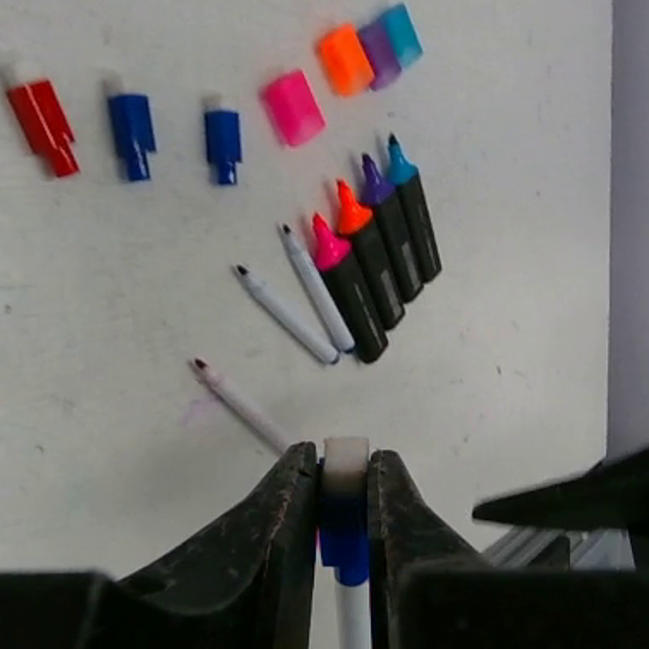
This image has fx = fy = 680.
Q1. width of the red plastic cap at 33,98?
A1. Approx. 16 mm.

